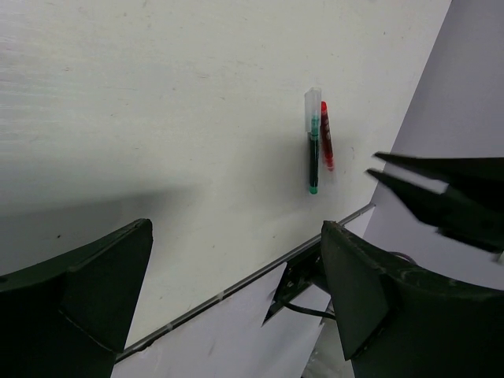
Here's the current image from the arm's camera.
Taken left-right from the claw, the red pen is located 9 cm to the right.
Seen from the camera, the red pen lies at a depth of 32 cm.
